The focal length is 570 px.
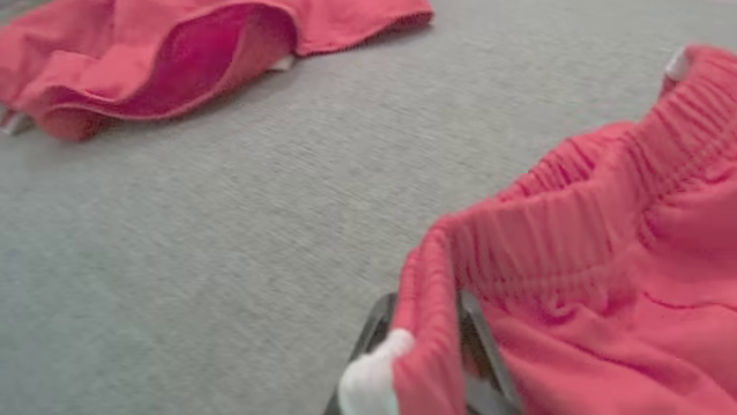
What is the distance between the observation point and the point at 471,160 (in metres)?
0.202

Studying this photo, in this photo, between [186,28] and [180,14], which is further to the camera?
[180,14]

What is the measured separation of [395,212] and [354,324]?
0.151 feet

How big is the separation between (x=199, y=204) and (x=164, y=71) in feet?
0.248

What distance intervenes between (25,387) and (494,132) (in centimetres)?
17.3

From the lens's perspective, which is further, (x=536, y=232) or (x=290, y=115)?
(x=290, y=115)

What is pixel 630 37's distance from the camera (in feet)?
0.865

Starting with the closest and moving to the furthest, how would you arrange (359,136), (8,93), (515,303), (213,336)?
(515,303)
(213,336)
(359,136)
(8,93)

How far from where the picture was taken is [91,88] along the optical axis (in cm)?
27.8

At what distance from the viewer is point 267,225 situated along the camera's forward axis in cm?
19.7

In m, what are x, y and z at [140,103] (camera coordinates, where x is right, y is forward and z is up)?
(-0.098, 0.261, 0.044)

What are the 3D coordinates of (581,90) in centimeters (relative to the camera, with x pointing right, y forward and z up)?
(8.5, 22.6, 4.6)

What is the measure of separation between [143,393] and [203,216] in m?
0.070

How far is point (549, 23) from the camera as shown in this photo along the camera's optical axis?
288mm

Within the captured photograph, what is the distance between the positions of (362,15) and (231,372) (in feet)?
0.674

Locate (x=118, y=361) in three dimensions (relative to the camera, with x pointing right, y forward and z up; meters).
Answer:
(-0.072, 0.168, -0.045)

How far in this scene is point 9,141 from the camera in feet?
0.969

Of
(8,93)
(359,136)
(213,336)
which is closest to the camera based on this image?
(213,336)

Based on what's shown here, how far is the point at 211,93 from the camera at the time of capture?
0.263 m

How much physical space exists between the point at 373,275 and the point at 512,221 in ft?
0.204

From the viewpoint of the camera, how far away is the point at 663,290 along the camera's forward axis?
126mm

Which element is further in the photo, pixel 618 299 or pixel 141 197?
pixel 141 197

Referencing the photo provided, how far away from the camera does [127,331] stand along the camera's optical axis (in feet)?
0.578
